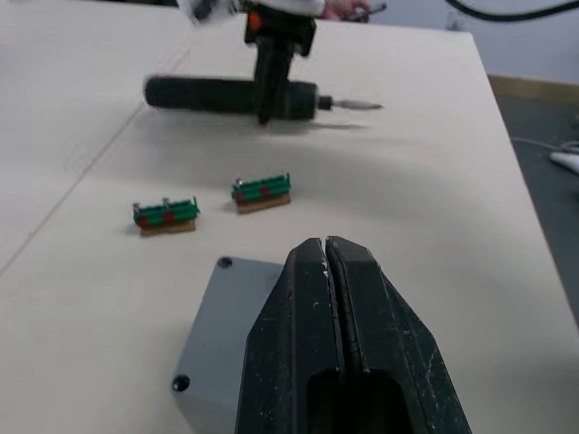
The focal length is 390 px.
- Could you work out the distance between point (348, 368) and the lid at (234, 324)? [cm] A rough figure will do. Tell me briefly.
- Looks like 13 centimetres.
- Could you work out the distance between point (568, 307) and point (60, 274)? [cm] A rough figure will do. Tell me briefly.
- Looks like 35 centimetres.
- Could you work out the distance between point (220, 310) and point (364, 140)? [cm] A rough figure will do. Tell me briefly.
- Looks like 26 centimetres.
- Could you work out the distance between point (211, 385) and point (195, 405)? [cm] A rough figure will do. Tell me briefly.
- Looks like 2 centimetres.
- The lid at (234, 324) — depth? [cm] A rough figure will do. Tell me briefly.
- 19 centimetres or so.
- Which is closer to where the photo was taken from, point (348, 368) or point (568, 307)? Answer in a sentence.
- The closer one is point (348, 368).
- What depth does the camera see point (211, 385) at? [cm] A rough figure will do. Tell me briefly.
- Close to 17 centimetres.
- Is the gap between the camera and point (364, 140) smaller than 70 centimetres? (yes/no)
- yes
